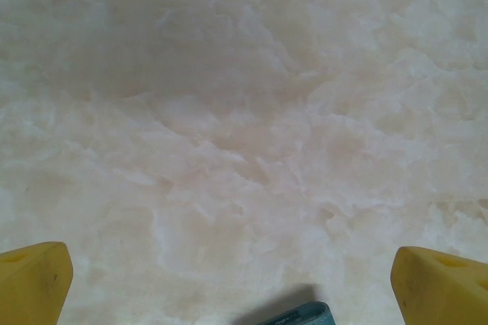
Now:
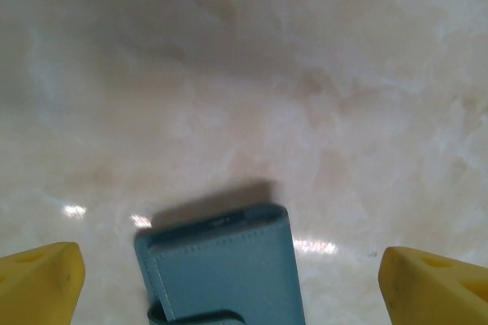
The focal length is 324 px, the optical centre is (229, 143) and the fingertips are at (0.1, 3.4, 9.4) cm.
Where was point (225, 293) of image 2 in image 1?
out of view
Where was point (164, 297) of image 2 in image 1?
out of view
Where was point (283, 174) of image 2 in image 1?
[320, 279]
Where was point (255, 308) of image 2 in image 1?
out of view
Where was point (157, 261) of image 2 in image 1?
out of view
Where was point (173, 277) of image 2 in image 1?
out of view
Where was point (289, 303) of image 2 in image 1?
out of view
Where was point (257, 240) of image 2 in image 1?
out of view
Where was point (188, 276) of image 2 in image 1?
out of view
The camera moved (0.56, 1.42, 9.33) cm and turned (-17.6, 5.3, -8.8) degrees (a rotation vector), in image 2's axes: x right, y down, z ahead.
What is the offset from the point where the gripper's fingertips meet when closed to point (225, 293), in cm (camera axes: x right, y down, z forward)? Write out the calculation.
Same point in image 1: out of view, so can't triangulate
Depth ≈ 15.7 cm
Right of the camera = (x − centre x) × depth ÷ focal length = (225 − 229) × 15.7 ÷ 324 = -0.2 cm
Down from the camera = (y − centre y) × depth ÷ focal length = (293 − 143) × 15.7 ÷ 324 = 7.3 cm
Offset = (right, down, depth) − fingertips = (-0.2, 7.3, 15.7) − (0.1, 3.4, 9.4) = (-0.3, 3.9, 6.3) cm
Would closing now pinch that exact spot? no
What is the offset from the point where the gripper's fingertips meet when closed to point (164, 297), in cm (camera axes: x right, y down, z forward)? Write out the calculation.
Same point in image 1: out of view, so can't triangulate
Depth ≈ 15.4 cm
Right of the camera = (x − centre x) × depth ÷ focal length = (164 − 229) × 15.4 ÷ 324 = -3.1 cm
Down from the camera = (y − centre y) × depth ÷ focal length = (297 − 143) × 15.4 ÷ 324 = 7.3 cm
Offset = (right, down, depth) − fingertips = (-3.1, 7.3, 15.4) − (0.1, 3.4, 9.4) = (-3.2, 3.9, 6.0) cm
Would closing now pinch that exact spot? no
